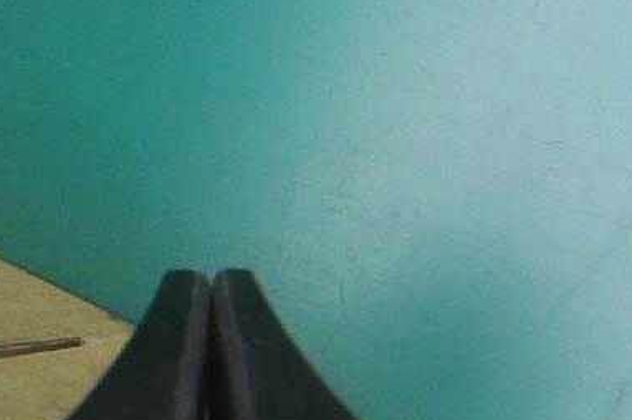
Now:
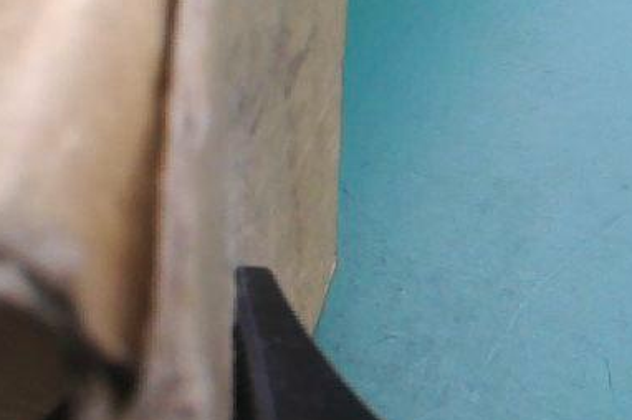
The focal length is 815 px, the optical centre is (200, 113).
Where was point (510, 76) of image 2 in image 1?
[269, 80]
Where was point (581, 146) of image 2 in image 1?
[319, 133]
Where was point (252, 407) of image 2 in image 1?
on the gripper
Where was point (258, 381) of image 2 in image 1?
on the gripper
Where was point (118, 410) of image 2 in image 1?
on the gripper
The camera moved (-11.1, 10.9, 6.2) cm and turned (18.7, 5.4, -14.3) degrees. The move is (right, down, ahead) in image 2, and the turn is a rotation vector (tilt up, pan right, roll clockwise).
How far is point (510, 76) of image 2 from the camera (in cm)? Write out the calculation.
Same point in image 1: (269, 80)
Lens distortion: small
With the camera's turn undone = (269, 80) rotated by (-18.7, -5.4, 14.3) degrees = (165, 359)
Shift in x = 165 - 510 = -345 px
Pixels from centre = 165 - 200 = -35 px
Depth = (focal length * move right - pixels from centre * move ahead) / shift = (815 * (-11.1) - (-35) * 6.2) / (-345) = (-9046.5 - (-217)) / (-345) = -8829.5 / (-345) = 25.6 cm
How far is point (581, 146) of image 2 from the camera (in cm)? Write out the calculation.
Same point in image 1: (319, 133)
Lens distortion: small
With the camera's turn undone = (319, 133) rotated by (-18.7, -5.4, 14.3) degrees = (203, 429)
Shift in x = 203 - 581 = -378 px
Pixels from centre = 203 - 200 = 3 px
Depth = (focal length * move right - pixels from centre * move ahead) / shift = (815 * (-11.1) - 3 * 6.2) / (-378) = (-9046.5 - 18.6) / (-378) = -9065.1 / (-378) = 24.0 cm
